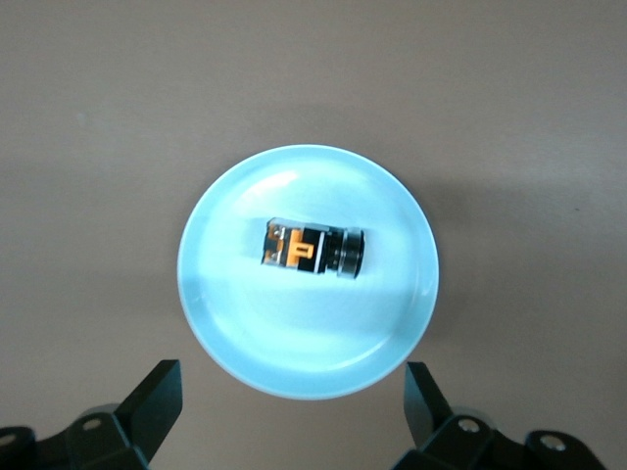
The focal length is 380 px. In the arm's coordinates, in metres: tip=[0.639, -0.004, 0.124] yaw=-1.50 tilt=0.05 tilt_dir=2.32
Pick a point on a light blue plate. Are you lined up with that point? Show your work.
Light blue plate: at (297, 333)
Where the gripper would land: (309, 302)
Error right in the picture ≈ -0.010 m
Error up in the picture ≈ -0.024 m
Picture right, in the arm's axes = (cos(yaw), sin(yaw)) = (cos(-1.50), sin(-1.50)) = (0.071, -0.997)
Picture up, in the arm's axes = (-sin(yaw), cos(yaw)) = (0.997, 0.071)
Move = error right × picture right + error up × picture up = -0.010 × (0.071, -0.997) + (-0.024) × (0.997, 0.071) = (-0.025, 0.008) m
Goal = tip + move = (0.639, -0.004) + (-0.025, 0.008) = (0.614, 0.004) m
Length of the move = √((-0.025)² + 0.008²) = 0.026 m
Lined up (within 0.02 m)? 0.026 ≥ 0.02, so no
